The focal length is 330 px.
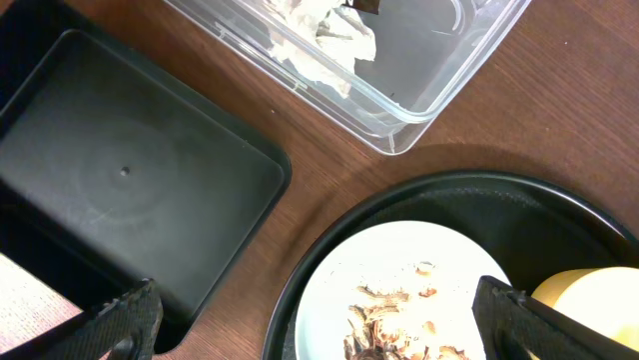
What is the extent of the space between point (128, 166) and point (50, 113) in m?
0.088

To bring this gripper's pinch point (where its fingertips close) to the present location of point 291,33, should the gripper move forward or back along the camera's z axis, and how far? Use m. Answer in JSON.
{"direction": "forward", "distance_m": 0.077}

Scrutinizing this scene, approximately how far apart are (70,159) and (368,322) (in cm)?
30.1

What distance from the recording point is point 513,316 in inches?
3.00

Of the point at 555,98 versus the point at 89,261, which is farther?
the point at 555,98

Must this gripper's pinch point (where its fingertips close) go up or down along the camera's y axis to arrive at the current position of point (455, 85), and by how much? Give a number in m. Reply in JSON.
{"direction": "up", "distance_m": 0.092}

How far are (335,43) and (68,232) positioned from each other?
289 millimetres

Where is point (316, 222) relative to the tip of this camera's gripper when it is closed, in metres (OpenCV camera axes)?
(-0.004, 0.003, 0.195)

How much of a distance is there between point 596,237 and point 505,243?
3.14 inches

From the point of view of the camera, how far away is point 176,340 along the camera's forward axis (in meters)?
0.262

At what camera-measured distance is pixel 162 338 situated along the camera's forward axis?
0.265 metres

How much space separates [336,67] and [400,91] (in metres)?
0.129

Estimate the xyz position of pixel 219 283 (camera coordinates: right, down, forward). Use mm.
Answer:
(-87, 87, 276)

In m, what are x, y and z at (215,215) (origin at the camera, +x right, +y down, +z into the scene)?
(-0.094, 0.030, 0.287)

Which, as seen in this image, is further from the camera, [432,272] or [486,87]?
[486,87]

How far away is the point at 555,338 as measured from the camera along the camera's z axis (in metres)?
0.063

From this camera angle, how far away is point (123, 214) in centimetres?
28.6

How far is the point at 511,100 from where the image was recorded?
304mm

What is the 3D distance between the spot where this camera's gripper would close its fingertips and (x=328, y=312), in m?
0.196

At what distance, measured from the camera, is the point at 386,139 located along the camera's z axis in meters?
0.294

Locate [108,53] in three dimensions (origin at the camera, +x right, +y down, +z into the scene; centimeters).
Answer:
(-19.6, -11.8, 29.6)

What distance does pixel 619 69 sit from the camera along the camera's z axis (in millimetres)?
308

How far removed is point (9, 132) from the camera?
29.1 centimetres

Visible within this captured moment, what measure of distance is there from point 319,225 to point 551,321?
230mm

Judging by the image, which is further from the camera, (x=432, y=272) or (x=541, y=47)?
(x=541, y=47)
